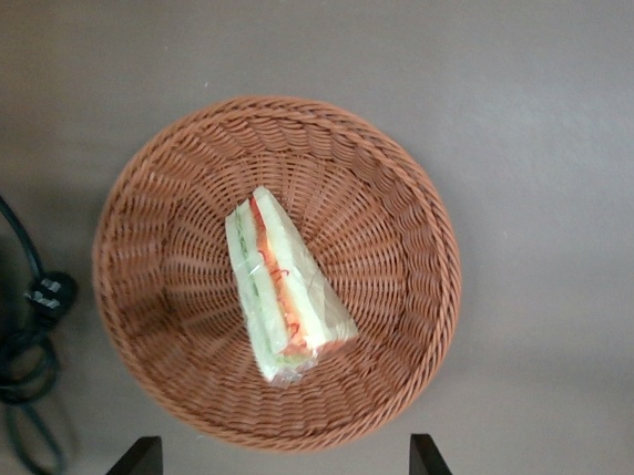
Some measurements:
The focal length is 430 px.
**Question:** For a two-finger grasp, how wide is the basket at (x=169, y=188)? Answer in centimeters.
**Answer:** 28.5 centimetres.

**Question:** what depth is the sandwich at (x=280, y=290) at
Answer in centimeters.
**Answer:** 30.1 centimetres.

